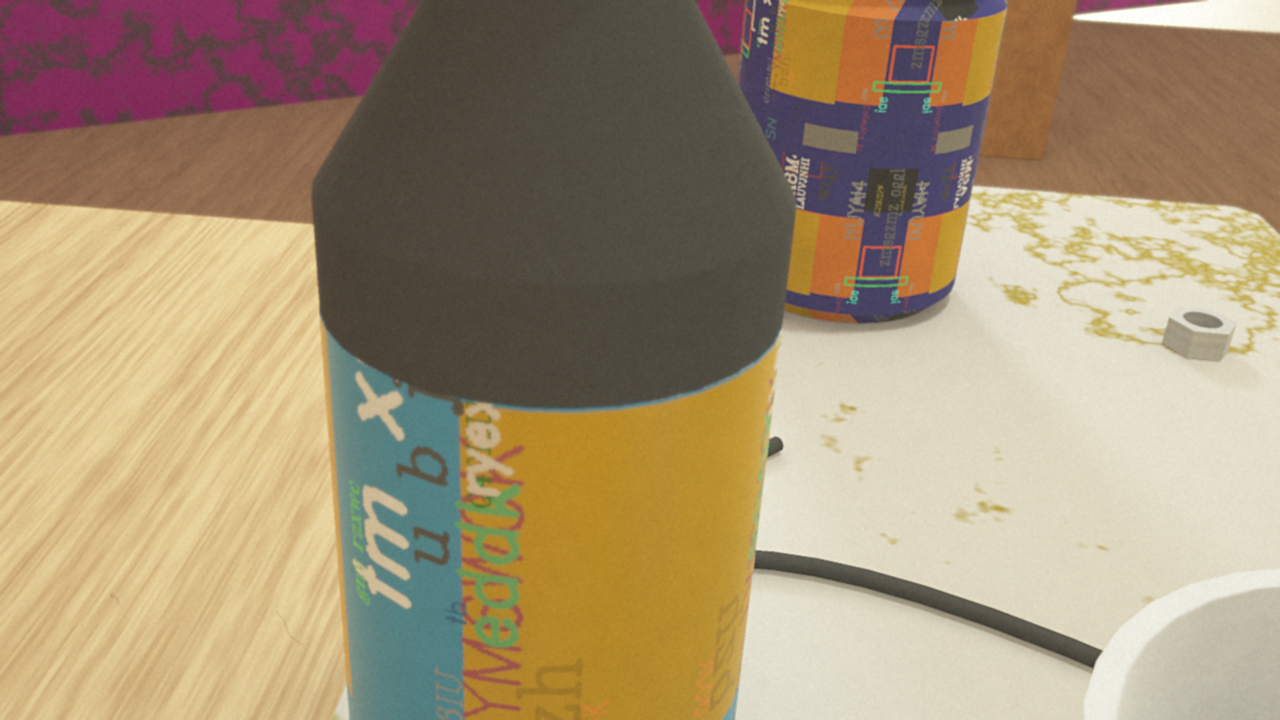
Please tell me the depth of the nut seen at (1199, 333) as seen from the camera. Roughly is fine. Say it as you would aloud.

Forty-one centimetres

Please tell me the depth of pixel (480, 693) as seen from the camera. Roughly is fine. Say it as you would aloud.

Eighteen centimetres

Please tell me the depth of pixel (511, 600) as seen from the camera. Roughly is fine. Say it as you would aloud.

Seventeen centimetres

